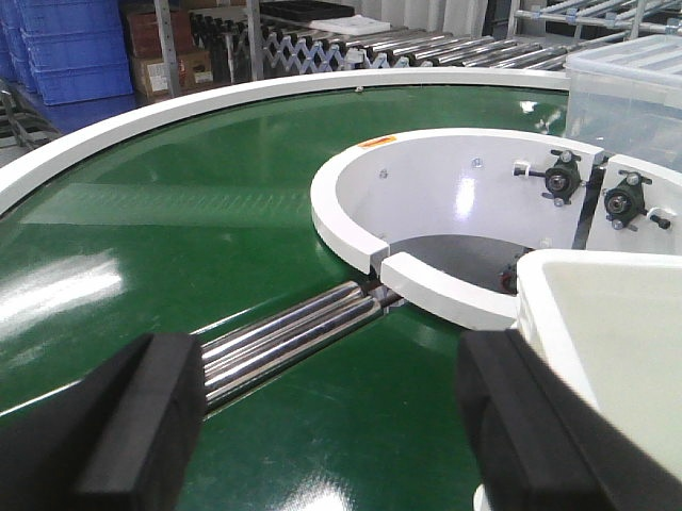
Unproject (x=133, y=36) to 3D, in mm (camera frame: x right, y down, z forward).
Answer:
(-1000, -1029, 2763)

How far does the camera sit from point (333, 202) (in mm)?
798

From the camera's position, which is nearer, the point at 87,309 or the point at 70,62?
the point at 87,309

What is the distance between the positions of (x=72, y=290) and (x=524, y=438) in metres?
0.692

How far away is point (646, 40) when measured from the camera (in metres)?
1.177

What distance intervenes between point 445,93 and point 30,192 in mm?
1055

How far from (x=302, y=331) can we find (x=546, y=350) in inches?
14.86

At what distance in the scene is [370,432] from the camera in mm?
479

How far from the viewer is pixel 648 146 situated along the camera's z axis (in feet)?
3.176

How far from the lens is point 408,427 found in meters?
0.483

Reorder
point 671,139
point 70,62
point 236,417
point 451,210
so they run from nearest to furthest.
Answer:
point 236,417 → point 671,139 → point 451,210 → point 70,62

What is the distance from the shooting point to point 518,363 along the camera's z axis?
0.337ft

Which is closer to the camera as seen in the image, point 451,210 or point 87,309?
point 87,309

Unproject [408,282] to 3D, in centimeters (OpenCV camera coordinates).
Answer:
(9.8, 5.9, 62.2)

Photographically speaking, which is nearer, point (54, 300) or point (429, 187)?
point (54, 300)

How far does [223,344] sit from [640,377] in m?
0.405

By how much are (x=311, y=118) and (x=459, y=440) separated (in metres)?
0.956

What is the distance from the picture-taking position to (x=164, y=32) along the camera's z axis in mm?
2055

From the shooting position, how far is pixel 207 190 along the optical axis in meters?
0.939

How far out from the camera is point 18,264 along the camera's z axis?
0.734 metres

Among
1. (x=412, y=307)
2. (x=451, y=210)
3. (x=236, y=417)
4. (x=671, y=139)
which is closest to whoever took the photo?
(x=236, y=417)

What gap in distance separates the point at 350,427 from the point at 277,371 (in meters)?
0.105

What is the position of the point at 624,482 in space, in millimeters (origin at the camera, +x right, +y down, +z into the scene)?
(42, 35, 74)
